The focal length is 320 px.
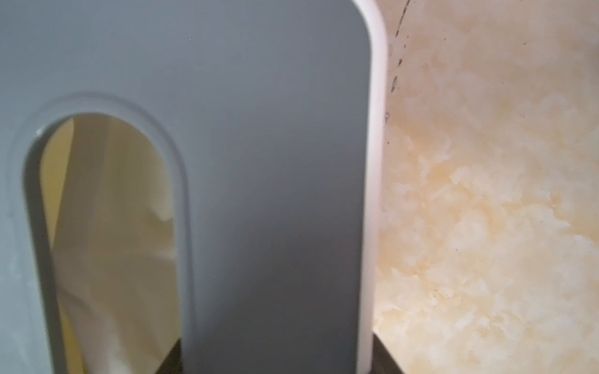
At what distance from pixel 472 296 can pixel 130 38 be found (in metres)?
0.234

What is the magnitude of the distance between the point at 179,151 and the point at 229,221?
18 millimetres

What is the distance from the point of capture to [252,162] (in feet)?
0.224

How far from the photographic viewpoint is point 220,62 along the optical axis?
0.063 meters

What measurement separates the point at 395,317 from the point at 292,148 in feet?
0.579

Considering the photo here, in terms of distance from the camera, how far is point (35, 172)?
0.067 meters

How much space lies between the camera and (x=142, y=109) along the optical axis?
2.50 inches

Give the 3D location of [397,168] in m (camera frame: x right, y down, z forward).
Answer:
(0.058, -0.011, 0.196)

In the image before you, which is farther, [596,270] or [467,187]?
[596,270]

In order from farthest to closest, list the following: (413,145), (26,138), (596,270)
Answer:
(596,270) > (413,145) > (26,138)

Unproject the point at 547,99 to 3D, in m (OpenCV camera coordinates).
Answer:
(0.149, -0.050, 0.207)

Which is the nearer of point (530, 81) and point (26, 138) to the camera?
point (26, 138)

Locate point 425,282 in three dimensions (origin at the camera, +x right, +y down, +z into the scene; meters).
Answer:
(0.078, 0.056, 0.211)

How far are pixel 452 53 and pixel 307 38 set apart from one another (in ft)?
0.526

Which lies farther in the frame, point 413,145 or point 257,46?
point 413,145

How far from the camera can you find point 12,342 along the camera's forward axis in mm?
70

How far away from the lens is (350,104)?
0.222 feet

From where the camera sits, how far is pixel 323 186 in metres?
0.071

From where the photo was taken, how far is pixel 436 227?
0.677 feet

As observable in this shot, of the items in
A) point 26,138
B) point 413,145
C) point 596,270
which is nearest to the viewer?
point 26,138

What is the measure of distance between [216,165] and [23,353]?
2.47 inches

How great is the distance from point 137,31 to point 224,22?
17 millimetres

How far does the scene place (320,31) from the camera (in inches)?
2.52
